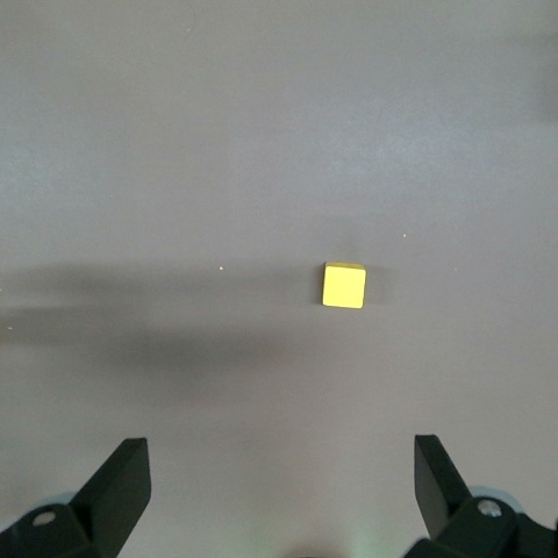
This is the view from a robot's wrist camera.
Query: From where this photo was taken, how far away is the yellow block?
A) 98.9 centimetres B) 56.2 centimetres
Result: B)
Query: What left-right shift would put the TCP in line with the yellow block?
A) 5.5 centimetres to the left B) 5.5 centimetres to the right
Result: B)
